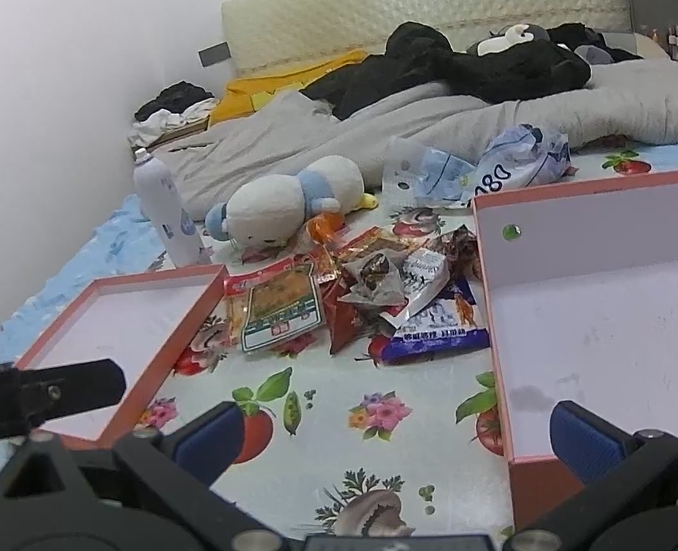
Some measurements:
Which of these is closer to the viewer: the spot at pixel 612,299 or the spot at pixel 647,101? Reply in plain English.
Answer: That would be the spot at pixel 612,299.
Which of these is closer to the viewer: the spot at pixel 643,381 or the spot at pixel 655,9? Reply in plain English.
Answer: That would be the spot at pixel 643,381.
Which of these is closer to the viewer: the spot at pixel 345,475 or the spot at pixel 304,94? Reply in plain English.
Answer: That would be the spot at pixel 345,475.
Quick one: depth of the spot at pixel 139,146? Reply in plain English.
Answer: Roughly 202.8 cm.
